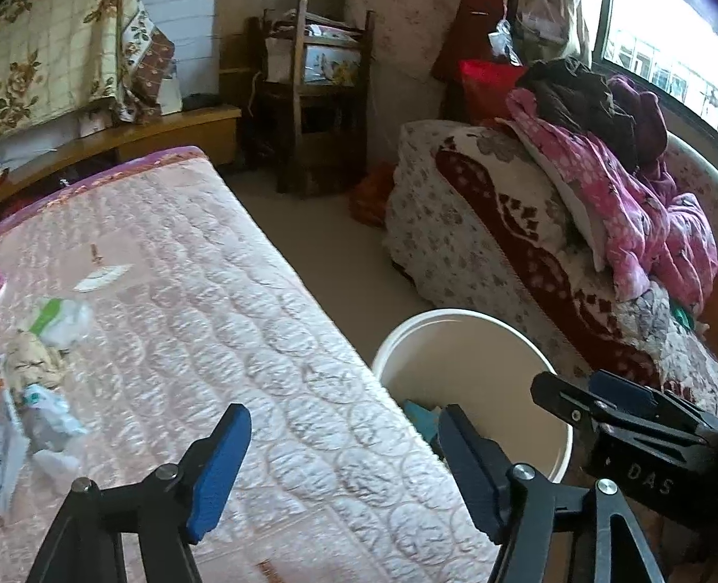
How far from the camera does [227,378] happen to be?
187 mm

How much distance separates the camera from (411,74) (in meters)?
1.219

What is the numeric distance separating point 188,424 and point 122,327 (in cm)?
11.1

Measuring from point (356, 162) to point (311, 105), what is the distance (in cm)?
33.7

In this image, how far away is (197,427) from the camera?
0.159 m

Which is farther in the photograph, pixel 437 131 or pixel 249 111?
pixel 249 111

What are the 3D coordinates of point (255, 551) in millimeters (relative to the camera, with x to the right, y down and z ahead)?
(-51, 129, 112)

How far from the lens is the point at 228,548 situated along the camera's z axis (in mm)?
110

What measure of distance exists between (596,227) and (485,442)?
22.90 inches

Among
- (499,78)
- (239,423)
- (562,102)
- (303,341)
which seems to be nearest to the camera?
(239,423)

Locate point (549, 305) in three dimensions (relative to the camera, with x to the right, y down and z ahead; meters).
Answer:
(0.351, 0.016, 0.507)

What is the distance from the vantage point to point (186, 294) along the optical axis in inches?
9.35

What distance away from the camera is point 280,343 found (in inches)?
8.50

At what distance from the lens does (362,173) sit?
1.403 m

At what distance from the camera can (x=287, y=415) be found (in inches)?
6.94

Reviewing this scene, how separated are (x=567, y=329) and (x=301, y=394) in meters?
0.508

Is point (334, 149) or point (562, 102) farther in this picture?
point (334, 149)

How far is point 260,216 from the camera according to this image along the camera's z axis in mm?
1189

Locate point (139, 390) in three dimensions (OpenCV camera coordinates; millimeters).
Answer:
(-147, 63, 166)

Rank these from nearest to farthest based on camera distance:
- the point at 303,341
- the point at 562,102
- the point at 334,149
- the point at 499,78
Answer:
1. the point at 303,341
2. the point at 562,102
3. the point at 499,78
4. the point at 334,149

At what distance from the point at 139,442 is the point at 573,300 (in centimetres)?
62.3

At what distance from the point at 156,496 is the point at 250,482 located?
0.103 m

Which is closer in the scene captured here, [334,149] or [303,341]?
[303,341]
